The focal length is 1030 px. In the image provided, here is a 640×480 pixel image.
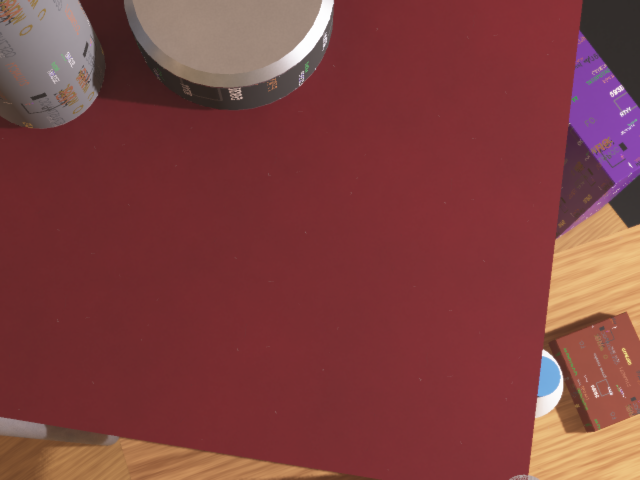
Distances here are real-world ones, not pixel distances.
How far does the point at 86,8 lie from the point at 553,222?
219 mm

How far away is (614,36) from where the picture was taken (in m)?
1.819

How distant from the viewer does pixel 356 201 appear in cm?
42.9

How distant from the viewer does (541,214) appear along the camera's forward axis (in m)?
0.428

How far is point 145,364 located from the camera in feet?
1.359

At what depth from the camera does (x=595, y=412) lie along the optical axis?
35.43 inches

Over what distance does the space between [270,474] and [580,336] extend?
300 mm

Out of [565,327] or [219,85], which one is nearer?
[219,85]

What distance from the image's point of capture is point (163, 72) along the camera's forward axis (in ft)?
1.360

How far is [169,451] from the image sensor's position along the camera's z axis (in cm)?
91.8

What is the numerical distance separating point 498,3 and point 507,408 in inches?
6.84

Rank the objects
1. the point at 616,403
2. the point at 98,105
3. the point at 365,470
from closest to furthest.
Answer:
the point at 365,470, the point at 98,105, the point at 616,403

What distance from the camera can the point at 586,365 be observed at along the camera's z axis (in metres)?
0.909

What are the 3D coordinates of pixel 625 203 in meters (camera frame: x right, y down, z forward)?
(0.519, -0.062, 1.755)

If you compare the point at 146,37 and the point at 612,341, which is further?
the point at 612,341

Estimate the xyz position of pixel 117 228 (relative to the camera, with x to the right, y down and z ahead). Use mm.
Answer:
(-83, -5, 426)

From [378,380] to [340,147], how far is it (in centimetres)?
9.8

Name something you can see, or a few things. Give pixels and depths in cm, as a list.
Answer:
- box (601,371): 90.8 cm
